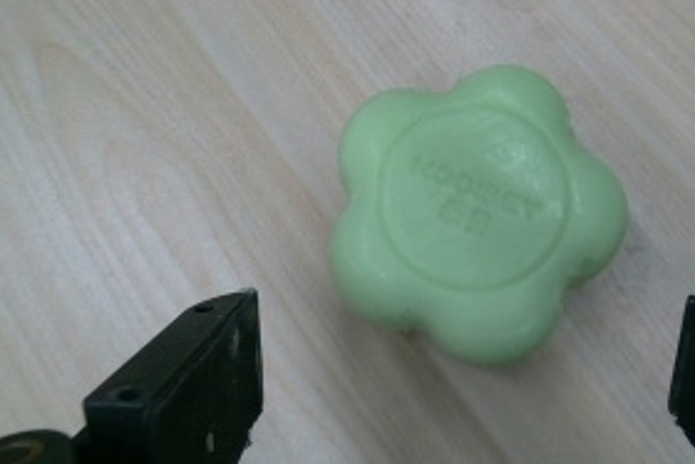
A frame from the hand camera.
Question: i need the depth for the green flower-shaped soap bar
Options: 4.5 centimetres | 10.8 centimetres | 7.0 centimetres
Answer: 10.8 centimetres

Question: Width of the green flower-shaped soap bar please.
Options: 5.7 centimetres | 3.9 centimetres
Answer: 5.7 centimetres

